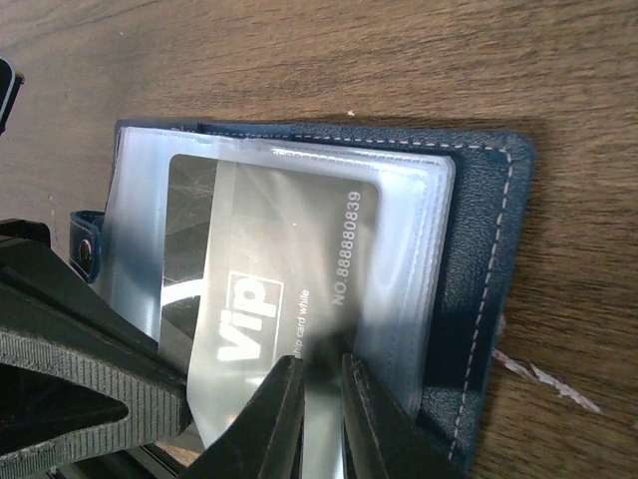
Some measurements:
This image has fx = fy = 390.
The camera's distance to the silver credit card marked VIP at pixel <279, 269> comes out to 99 mm.
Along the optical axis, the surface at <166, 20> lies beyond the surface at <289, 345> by 51 mm.
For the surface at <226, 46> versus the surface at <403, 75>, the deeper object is the surface at <226, 46>.
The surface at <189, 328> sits 112 mm from the camera.
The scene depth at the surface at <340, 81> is 105 mm.
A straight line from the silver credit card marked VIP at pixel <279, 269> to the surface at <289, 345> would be 20 mm long.
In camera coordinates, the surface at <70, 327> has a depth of 104 mm.
